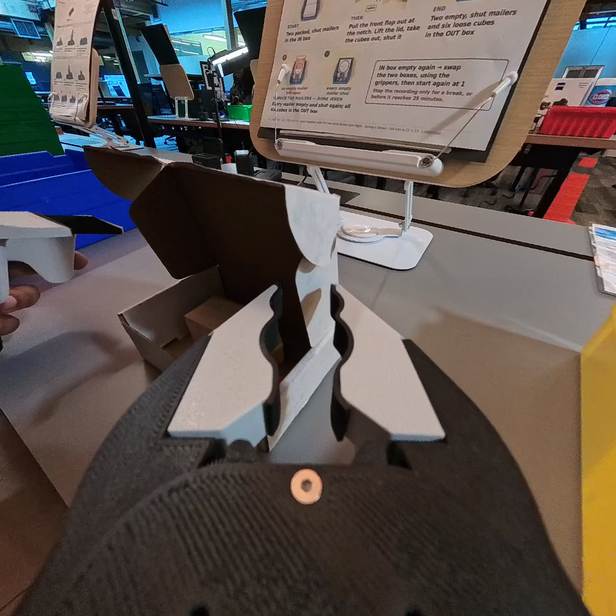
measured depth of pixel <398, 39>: 27.1cm
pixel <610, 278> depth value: 35.6cm
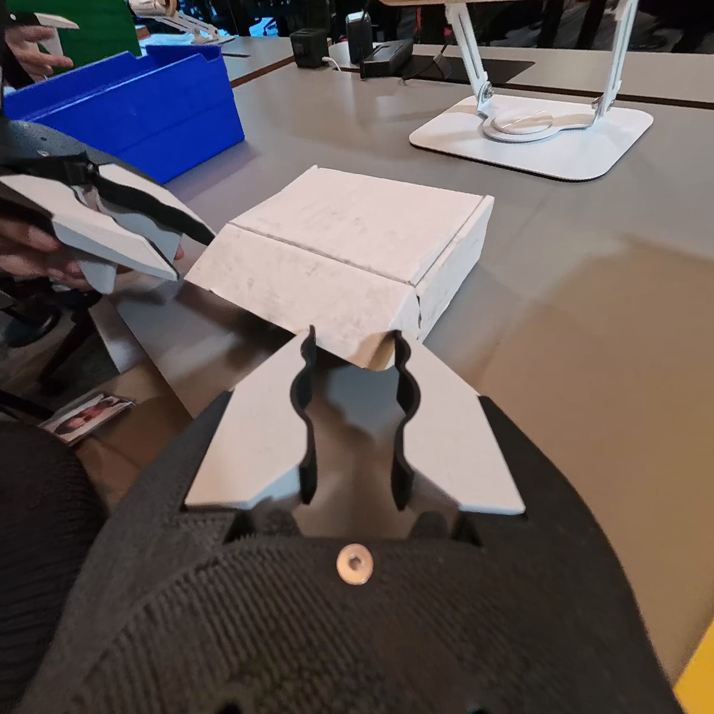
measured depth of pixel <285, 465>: 7.0cm
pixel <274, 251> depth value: 18.8cm
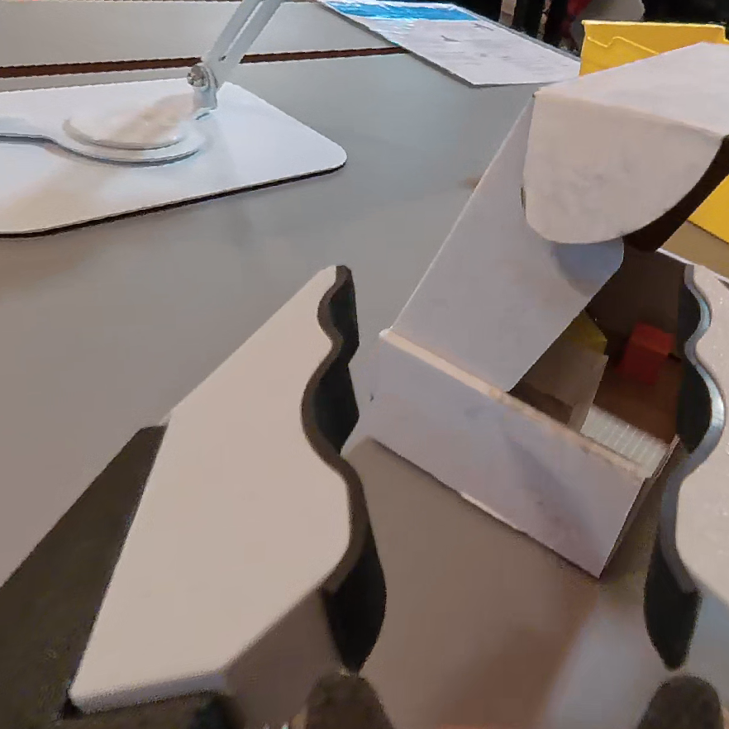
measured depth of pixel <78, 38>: 59.4cm
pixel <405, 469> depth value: 26.0cm
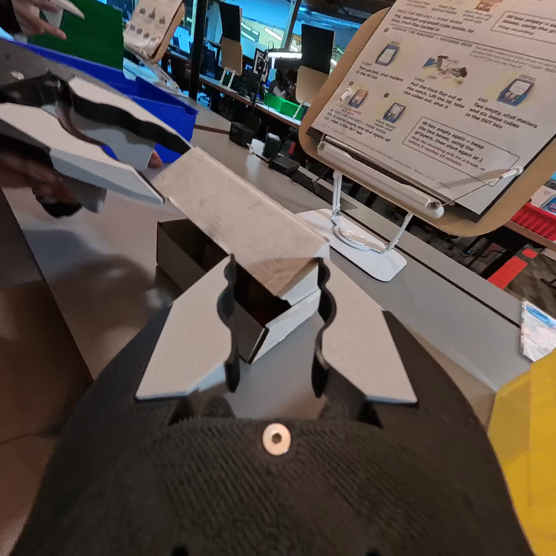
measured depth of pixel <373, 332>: 8.1cm
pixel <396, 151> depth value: 33.3cm
